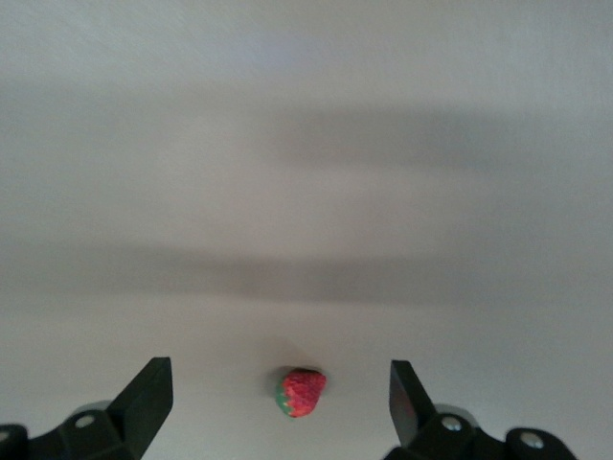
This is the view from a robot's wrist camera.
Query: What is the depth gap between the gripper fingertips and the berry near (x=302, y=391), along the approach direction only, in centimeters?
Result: 9.5 centimeters
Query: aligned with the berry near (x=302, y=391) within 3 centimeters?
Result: no
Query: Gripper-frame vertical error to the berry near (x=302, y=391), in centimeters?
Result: down by 6.7 centimeters
